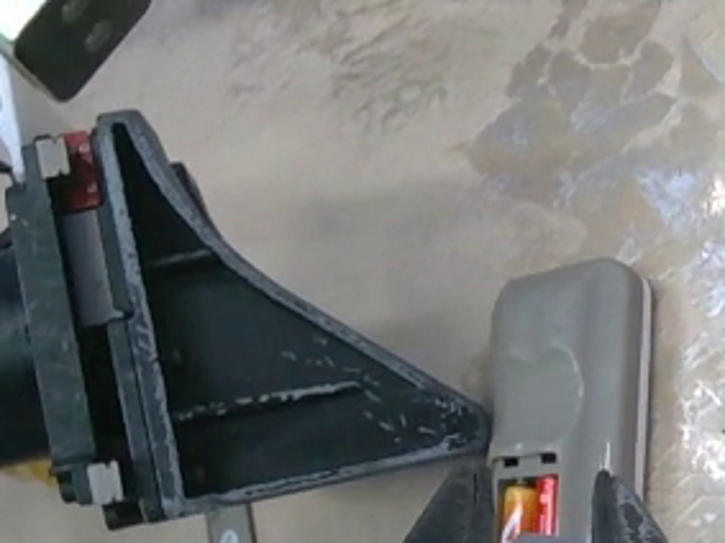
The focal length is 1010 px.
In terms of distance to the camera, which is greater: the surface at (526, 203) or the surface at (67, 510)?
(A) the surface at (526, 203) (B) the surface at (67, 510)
(B)
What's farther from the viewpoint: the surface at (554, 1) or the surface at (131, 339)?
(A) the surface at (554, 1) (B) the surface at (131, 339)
(A)
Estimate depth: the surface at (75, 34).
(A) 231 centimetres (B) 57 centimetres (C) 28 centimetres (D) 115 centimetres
(C)
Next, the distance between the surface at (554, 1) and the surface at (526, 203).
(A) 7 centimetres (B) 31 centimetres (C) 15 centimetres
(A)
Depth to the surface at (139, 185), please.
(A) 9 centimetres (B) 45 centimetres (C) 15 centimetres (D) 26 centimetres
(D)
